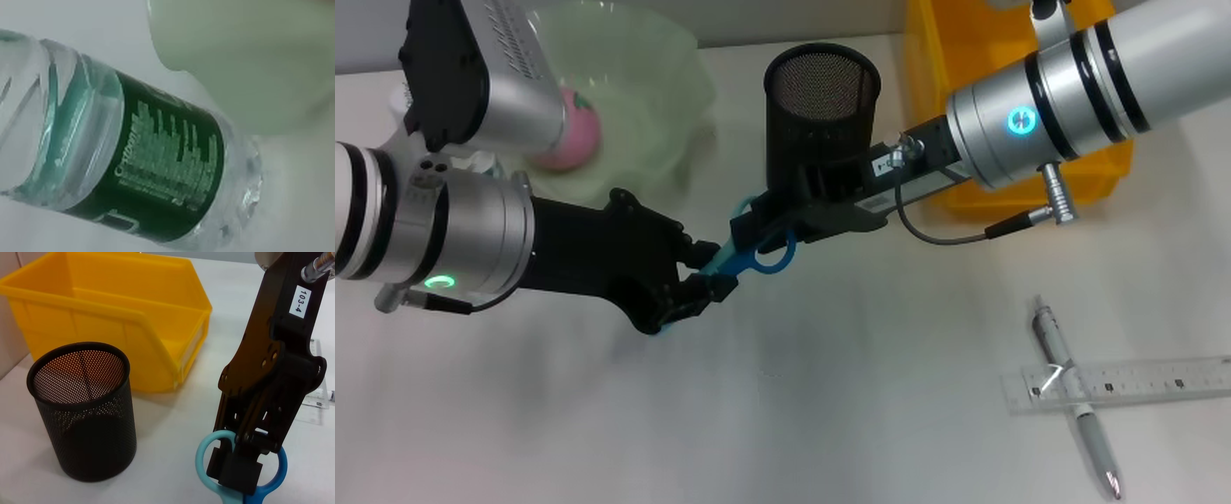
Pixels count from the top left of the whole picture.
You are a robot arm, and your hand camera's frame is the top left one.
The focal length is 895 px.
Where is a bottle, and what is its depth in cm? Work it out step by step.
Pixel: (58, 132)
Opposite edges: (14, 199), (65, 46)
Size in pixels = sqrt((65 - 14)^2 + (199 - 46)^2) = 161 px
Real size: about 5.8 cm
Distance = focal length * real size / size in pixels = 895 * 5.8 / 161 = 32.2 cm
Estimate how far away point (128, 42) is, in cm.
48.7
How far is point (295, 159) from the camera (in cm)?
36.7
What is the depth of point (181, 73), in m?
0.442
